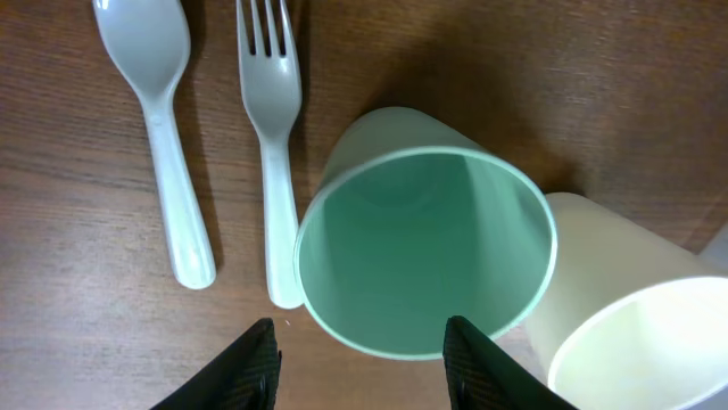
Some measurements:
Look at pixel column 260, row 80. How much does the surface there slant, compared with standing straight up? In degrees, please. 86
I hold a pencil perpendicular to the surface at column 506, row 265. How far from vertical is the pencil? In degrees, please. 81
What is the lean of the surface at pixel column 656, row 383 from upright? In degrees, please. 26
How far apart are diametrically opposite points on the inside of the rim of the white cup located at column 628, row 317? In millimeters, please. 69
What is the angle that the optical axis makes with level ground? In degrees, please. 62
